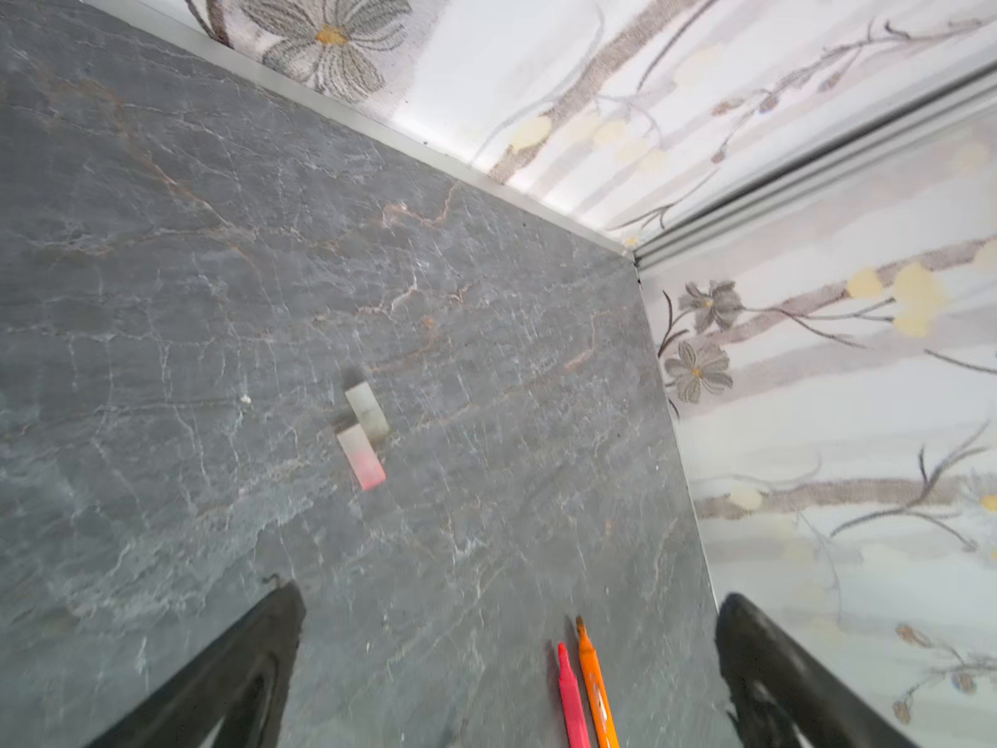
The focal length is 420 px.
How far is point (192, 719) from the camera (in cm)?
6.5
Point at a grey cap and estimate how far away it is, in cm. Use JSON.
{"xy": [366, 409], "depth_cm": 25.9}
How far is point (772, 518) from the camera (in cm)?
64.3
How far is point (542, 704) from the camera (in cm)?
32.1
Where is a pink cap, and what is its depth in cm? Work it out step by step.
Location: (362, 459)
Endpoints: (347, 428), (376, 486)
Size in the image = sqrt((376 - 347)**2 + (486 - 428)**2) = 65 px
Physical size ~ 3.7 cm
Depth = focal length * physical size / size in the image = 420 * 3.7 / 65 = 23.9 cm
